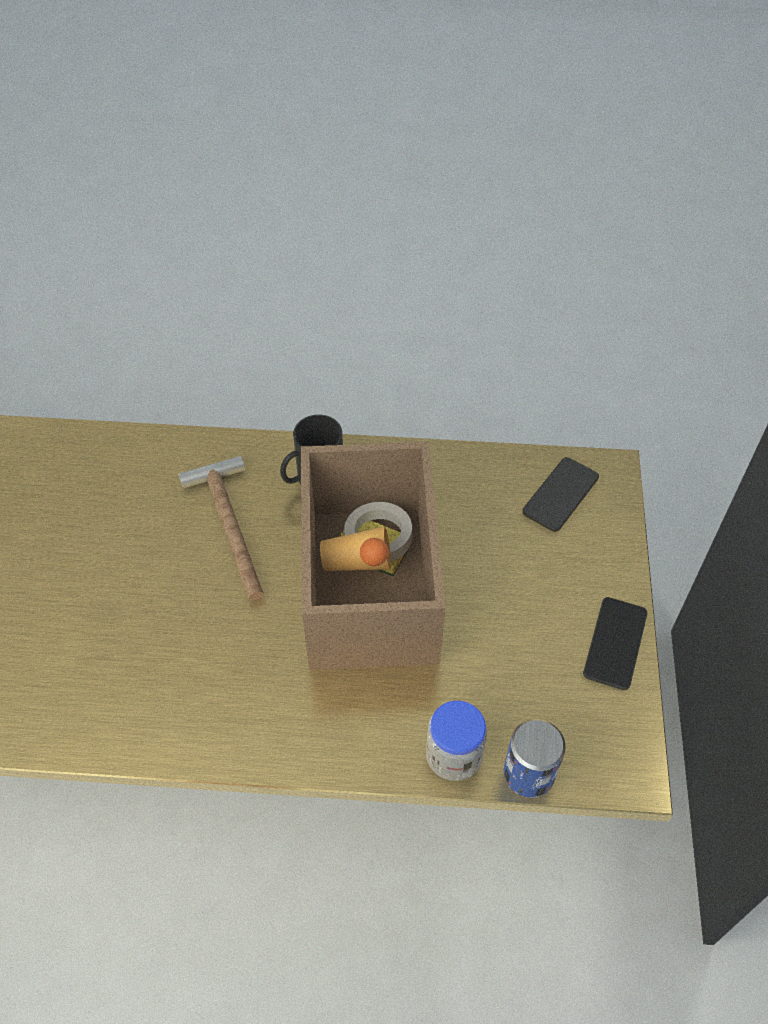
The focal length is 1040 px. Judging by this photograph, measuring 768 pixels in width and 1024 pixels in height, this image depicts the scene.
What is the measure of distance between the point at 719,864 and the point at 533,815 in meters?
0.38

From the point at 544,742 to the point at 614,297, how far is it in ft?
6.23

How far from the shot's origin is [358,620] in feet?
4.81

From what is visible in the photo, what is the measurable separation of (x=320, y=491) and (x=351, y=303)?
1.40 metres

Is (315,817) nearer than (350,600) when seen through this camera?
No

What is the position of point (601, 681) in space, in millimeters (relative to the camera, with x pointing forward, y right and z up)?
(1565, 328, -255)

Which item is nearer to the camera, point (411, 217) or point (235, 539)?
point (235, 539)

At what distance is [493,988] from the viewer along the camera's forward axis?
6.319 feet

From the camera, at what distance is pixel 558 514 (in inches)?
68.56

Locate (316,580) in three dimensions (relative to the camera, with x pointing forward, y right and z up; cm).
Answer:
(167.2, -10.9, -11.0)

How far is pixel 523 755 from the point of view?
1388mm

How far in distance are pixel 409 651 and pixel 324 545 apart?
20.7cm

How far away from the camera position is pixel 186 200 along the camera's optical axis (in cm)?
324.3

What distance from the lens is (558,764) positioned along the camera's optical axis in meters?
1.39

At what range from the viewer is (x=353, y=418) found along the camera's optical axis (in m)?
2.73

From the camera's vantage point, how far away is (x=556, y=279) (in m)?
3.04
